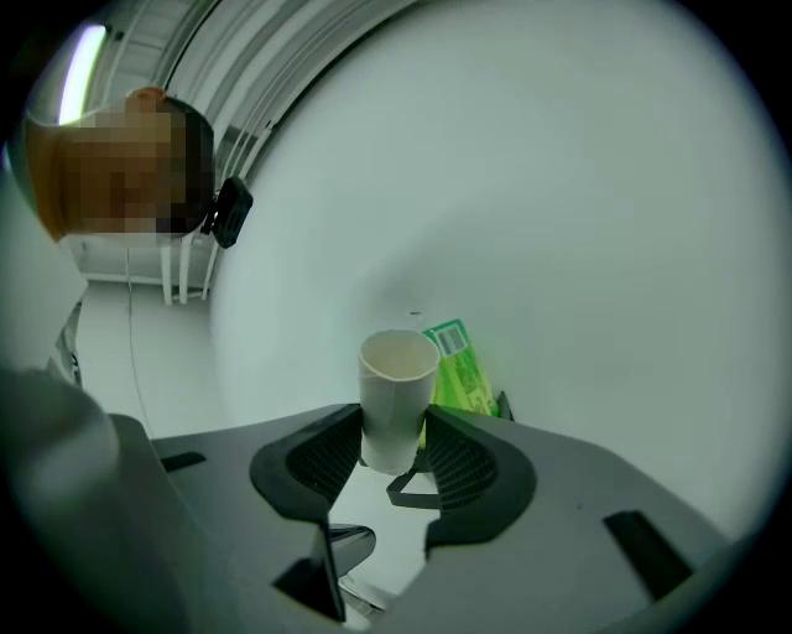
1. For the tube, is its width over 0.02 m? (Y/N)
Y
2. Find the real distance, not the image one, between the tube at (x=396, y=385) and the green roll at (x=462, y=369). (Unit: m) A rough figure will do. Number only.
0.08
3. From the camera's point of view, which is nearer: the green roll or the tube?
tube
